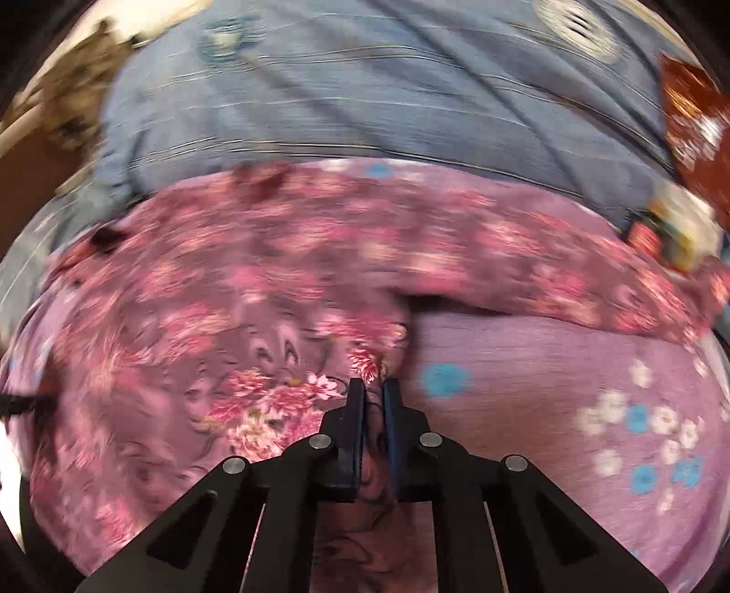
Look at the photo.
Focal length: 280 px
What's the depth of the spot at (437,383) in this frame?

13.7 centimetres

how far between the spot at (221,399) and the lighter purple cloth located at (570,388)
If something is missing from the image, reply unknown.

19.2 centimetres

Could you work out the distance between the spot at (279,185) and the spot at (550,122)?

34.1 centimetres

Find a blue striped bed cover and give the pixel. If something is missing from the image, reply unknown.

unknown

